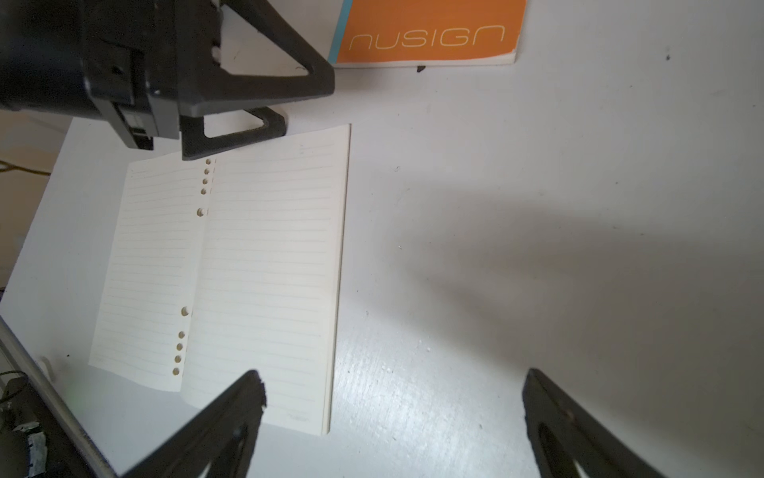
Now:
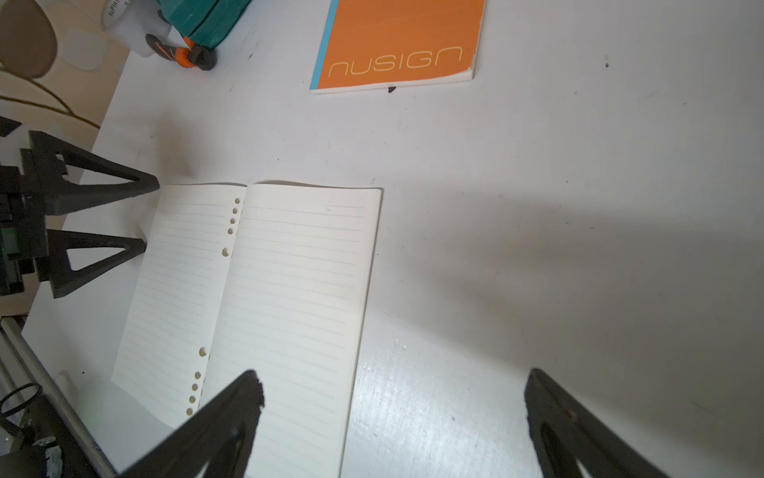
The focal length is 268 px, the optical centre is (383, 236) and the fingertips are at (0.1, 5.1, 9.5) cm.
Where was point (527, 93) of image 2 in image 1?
[575, 84]
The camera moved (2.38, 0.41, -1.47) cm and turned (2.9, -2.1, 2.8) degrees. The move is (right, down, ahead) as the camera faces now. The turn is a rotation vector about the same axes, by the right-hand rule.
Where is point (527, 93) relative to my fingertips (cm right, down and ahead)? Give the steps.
Same point in image 1: (575, 84)
Lens distortion: small
With the camera's turn undone = (575, 84) rotated by (-2.9, 2.1, -2.8) degrees = (577, 88)
Disparity in x = 577 - 527 = 50 px
Pixels from centre = 577 - 383 = 194 px
Depth = (focal length × move right - pixels from centre × move ahead) / disparity = (268 × 2.38 - 194 × (-1.47)) / 50 = (637.84 - (-285.18)) / 50 = 923.02 / 50 = 18.5 cm
Right of the camera ≈ 9.9 cm
Down from the camera ≈ -9.2 cm
From the fingertips = (right, down, depth) - fingertips = (9.9, -9.2, 18.5) - (0.1, 5.1, 9.5) = (9.8, -14.3, 9.0) cm
Is that point where the fingertips would close? no
